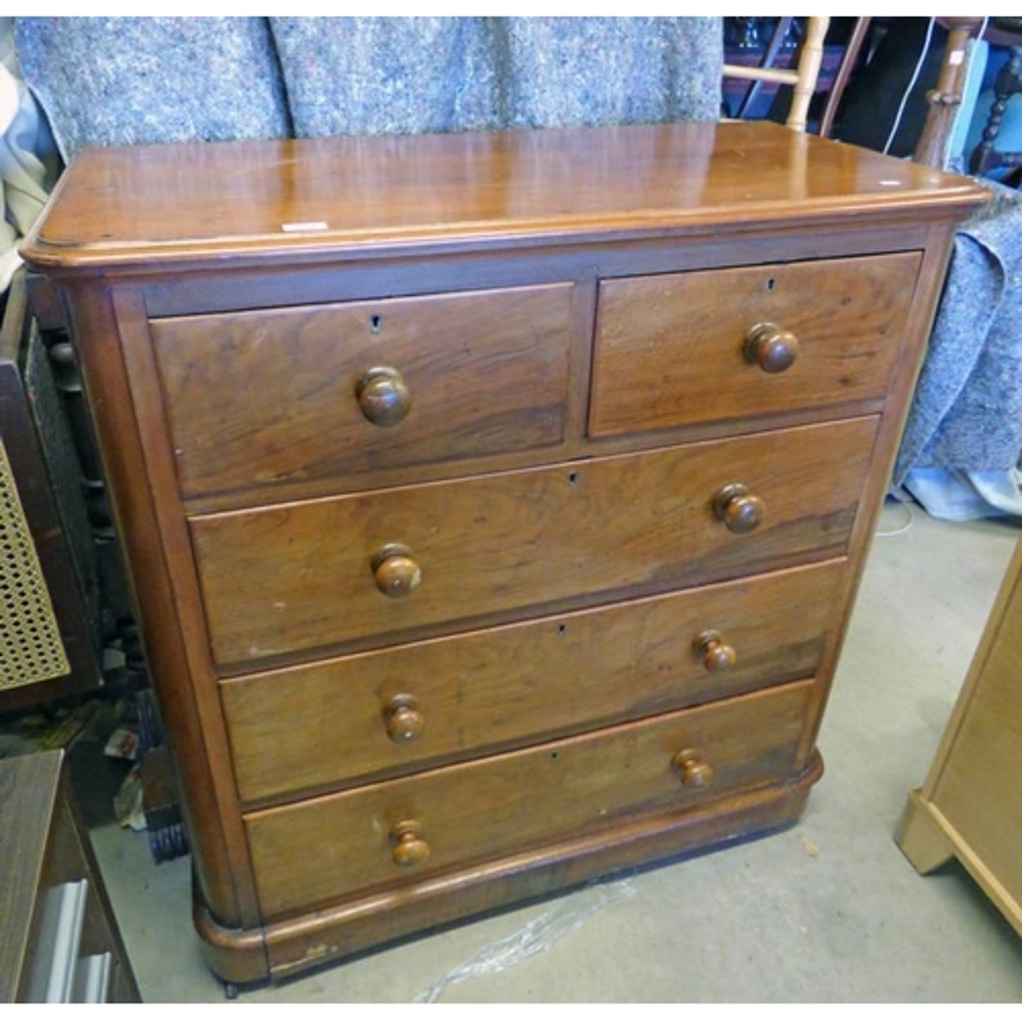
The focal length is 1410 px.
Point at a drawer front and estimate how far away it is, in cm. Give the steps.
Position in the image: (518, 542)
Edge pixels: (205, 597), (861, 481)
Span in the image = sqrt((861 - 205)^2 + (597 - 481)^2) = 666 px
Actual span: about 87.0 cm
Distance = focal length * actual span / span in the image = 1410 * 87.0 / 666 = 184.2 cm
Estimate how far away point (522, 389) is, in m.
1.725
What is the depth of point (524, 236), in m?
1.619
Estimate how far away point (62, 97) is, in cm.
201.0
